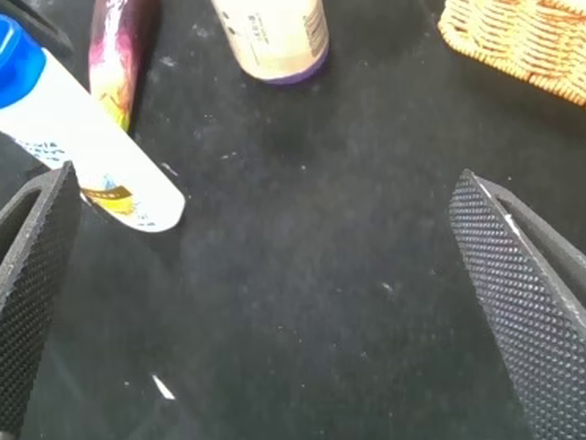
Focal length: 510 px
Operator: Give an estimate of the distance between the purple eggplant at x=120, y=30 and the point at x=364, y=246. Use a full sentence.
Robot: A string stretched from the purple eggplant at x=120, y=30 to the point at x=364, y=246 would measure 23.6 centimetres.
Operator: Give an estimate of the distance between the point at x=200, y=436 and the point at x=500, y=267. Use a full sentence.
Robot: A string stretched from the point at x=200, y=436 to the point at x=500, y=267 would measure 21.8 centimetres.
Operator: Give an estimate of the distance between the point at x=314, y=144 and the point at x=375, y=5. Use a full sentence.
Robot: A string stretched from the point at x=314, y=144 to the point at x=375, y=5 would measure 11.3 centimetres.
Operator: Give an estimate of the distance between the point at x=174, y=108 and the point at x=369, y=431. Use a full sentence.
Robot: A string stretched from the point at x=174, y=108 to the point at x=369, y=431 would measure 24.5 centimetres.
